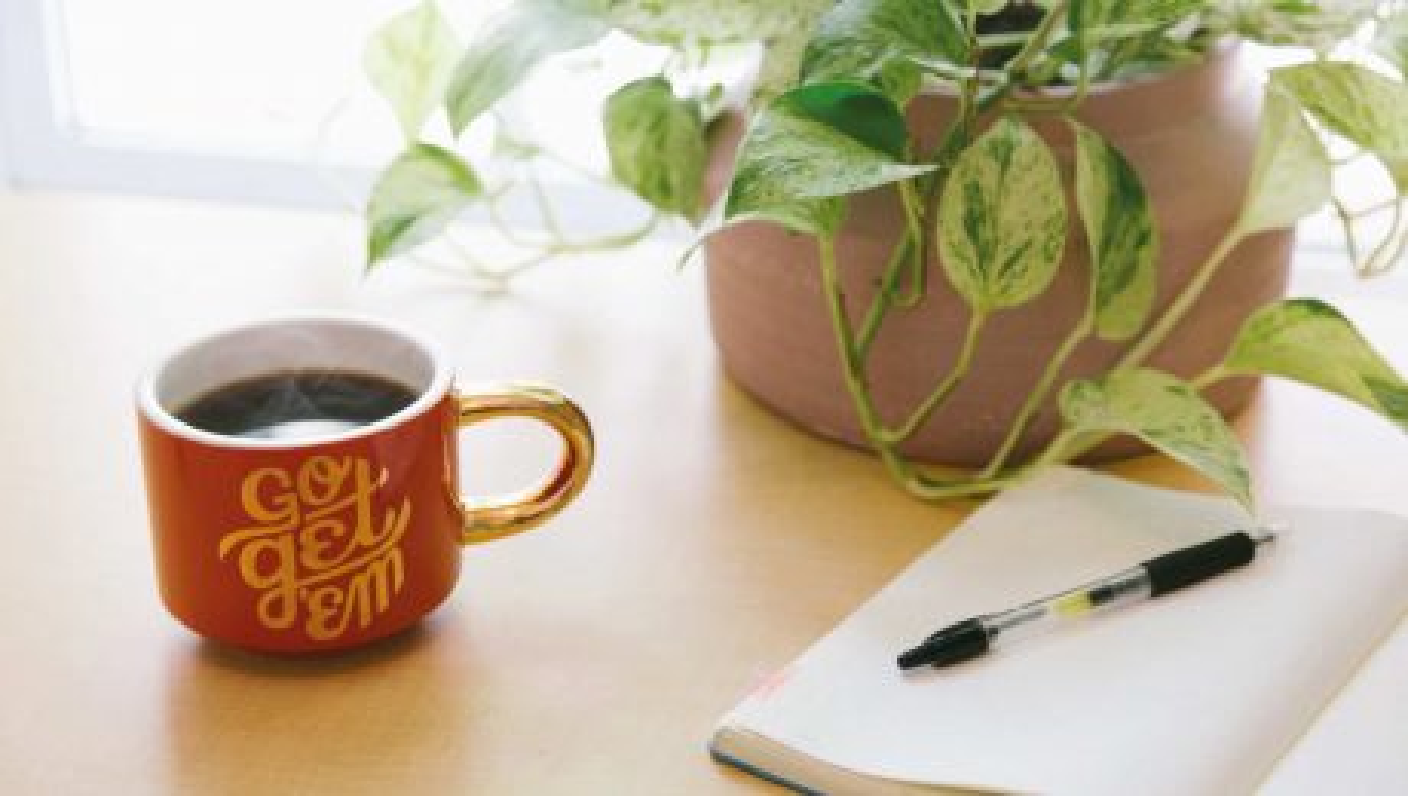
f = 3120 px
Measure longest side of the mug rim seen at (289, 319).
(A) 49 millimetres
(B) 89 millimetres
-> B
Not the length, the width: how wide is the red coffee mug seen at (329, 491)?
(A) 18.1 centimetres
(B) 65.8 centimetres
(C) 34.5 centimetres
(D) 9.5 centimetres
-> D
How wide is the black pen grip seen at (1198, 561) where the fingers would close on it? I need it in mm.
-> 11 millimetres
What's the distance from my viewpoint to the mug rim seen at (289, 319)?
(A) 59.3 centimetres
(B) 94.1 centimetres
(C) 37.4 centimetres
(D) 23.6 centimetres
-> B
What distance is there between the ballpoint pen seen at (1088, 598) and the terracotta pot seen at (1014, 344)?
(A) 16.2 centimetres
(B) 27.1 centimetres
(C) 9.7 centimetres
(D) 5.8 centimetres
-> C
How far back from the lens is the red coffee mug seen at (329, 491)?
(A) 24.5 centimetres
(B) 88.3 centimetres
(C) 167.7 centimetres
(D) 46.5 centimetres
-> B
